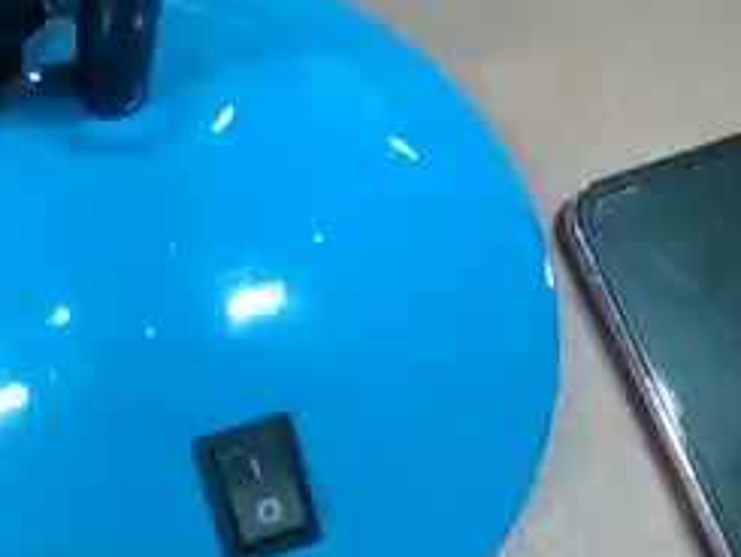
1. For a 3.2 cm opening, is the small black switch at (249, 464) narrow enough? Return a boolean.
true
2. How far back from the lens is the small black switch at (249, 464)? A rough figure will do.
Around 19 cm.
